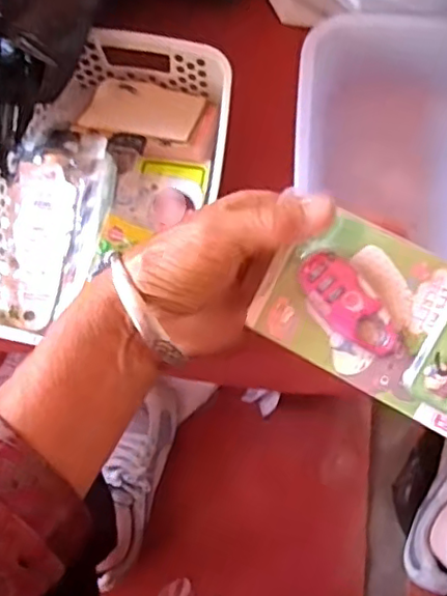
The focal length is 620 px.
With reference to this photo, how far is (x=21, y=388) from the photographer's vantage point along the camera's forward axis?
0.930ft

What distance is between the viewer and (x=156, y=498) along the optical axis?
73.4 cm

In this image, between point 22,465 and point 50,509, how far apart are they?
0.024 m

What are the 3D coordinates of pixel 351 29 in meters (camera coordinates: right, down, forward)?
(0.126, -0.258, 0.632)

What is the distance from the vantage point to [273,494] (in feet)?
2.395

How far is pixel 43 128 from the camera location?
628 mm

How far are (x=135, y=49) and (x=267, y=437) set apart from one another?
44.3cm

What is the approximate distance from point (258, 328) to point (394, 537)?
518 mm

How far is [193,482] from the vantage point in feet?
2.424

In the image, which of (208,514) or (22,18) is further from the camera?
(208,514)

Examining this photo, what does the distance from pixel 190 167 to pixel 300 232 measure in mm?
376

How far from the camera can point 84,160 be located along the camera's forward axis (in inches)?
23.18

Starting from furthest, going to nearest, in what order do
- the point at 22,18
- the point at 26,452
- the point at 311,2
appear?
the point at 311,2 → the point at 22,18 → the point at 26,452

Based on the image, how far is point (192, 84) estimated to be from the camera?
0.640 m

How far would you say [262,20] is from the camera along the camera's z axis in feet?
2.348

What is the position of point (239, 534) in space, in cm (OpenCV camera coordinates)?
(1.9, 28.5, 72.0)

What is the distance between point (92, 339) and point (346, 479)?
20.91 inches

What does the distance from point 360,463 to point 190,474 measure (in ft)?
0.679

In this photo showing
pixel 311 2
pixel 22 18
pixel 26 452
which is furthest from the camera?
pixel 311 2

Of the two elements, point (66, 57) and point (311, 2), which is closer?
point (66, 57)

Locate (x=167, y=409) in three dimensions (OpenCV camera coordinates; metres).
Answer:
(-0.065, 0.136, 0.733)

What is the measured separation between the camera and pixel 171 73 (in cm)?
63.4

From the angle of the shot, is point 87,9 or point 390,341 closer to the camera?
point 390,341
